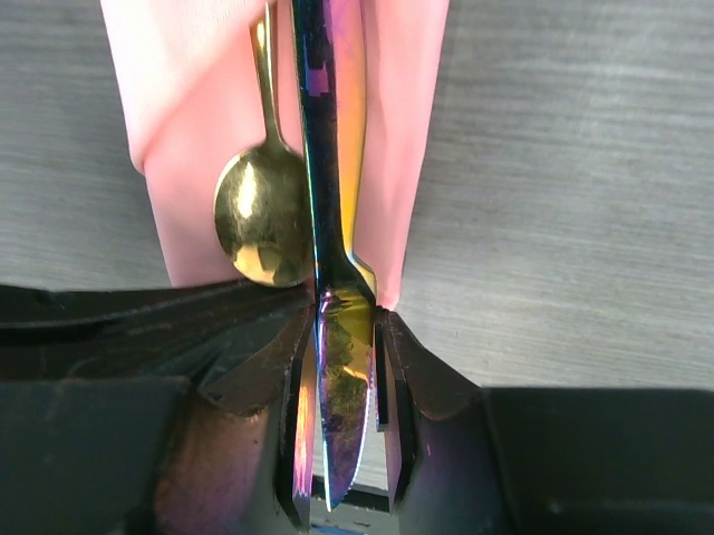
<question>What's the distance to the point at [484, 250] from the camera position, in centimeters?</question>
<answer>15.3 centimeters</answer>
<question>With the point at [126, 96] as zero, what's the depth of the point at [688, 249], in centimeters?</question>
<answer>2.2 centimeters</answer>
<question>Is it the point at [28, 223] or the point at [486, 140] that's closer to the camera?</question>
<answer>The point at [486, 140]</answer>
